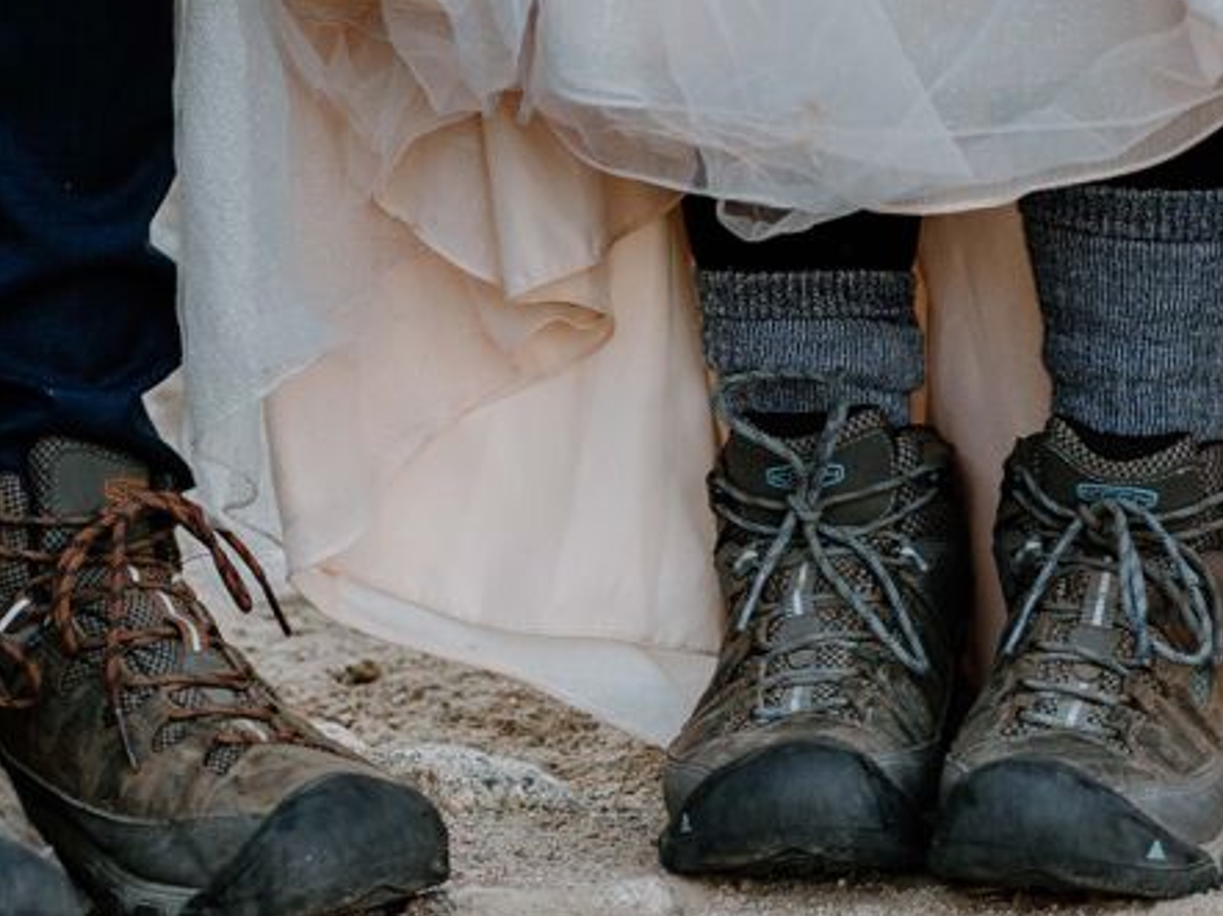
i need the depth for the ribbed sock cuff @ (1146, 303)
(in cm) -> about 156.3 cm
